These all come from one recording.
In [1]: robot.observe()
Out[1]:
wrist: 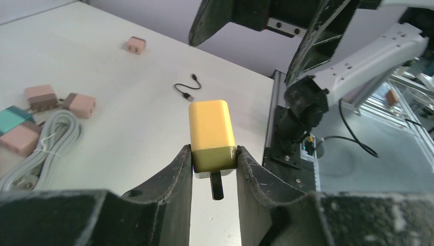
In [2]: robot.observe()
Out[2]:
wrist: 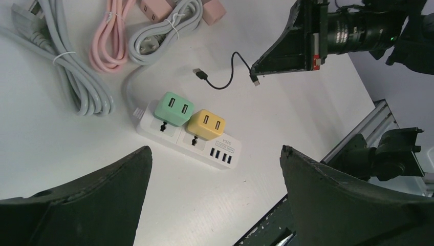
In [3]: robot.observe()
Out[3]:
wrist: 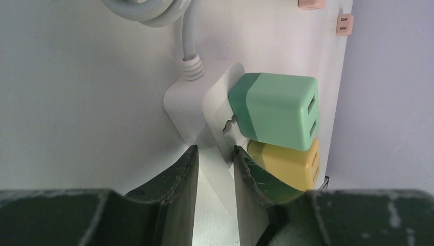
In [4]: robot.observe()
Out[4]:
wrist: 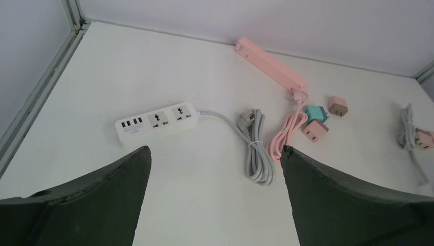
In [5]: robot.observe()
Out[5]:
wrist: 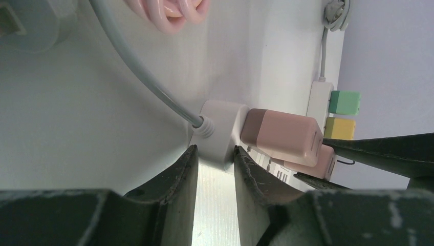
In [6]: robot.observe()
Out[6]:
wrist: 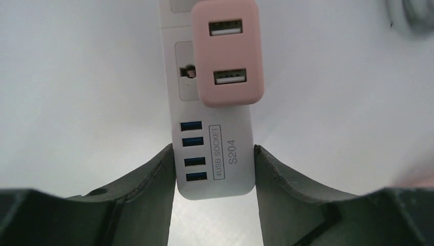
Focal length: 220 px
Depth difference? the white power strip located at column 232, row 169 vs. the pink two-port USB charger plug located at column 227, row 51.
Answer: 0.031m.
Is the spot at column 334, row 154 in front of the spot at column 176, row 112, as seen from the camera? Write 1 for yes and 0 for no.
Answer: 0
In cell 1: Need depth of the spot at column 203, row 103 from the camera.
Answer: 0.139m.
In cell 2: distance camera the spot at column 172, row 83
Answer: 0.359m.
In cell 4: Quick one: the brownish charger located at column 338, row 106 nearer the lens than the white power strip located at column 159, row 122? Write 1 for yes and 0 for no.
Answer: 0
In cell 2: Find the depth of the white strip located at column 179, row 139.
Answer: 0.310m.
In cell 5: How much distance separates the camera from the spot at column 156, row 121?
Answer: 0.129m.
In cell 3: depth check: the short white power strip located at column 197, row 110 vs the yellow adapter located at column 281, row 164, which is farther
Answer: The yellow adapter.
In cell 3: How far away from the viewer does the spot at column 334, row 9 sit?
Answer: 0.445m.
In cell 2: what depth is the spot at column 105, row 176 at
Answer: 0.091m.
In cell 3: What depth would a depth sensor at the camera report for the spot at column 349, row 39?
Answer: 0.645m.
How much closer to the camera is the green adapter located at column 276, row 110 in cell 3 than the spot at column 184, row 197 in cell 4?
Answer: 0.270m.
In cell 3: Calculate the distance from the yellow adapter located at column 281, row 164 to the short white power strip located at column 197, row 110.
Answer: 0.068m.
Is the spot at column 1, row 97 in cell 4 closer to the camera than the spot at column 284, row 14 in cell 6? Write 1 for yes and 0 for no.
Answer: 0
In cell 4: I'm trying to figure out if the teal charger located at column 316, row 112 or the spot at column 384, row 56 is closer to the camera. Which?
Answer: The teal charger located at column 316, row 112.
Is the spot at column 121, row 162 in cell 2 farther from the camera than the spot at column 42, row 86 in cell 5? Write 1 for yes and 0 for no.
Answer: 1
